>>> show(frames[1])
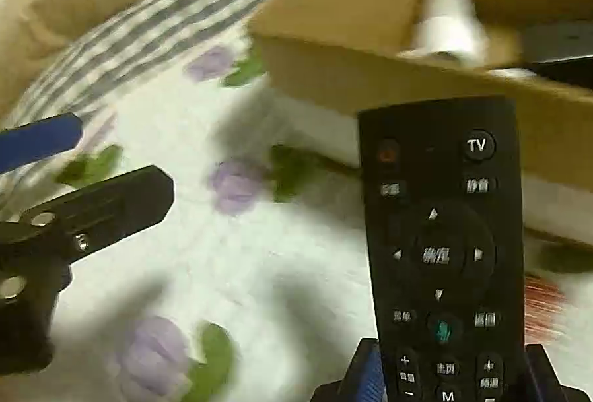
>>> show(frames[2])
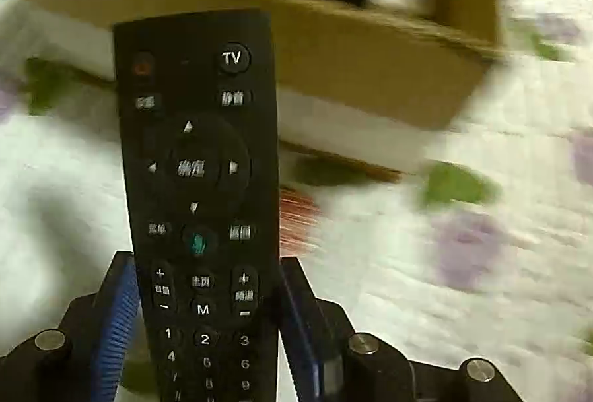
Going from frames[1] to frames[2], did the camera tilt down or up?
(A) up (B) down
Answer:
(B) down
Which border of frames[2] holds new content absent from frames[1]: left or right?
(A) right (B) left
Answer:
(A) right
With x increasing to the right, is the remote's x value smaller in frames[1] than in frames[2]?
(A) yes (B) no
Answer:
(B) no
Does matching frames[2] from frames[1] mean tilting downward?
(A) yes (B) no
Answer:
(A) yes
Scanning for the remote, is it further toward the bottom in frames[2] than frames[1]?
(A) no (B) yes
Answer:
(A) no
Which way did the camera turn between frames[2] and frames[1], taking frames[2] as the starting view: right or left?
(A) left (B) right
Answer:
(A) left
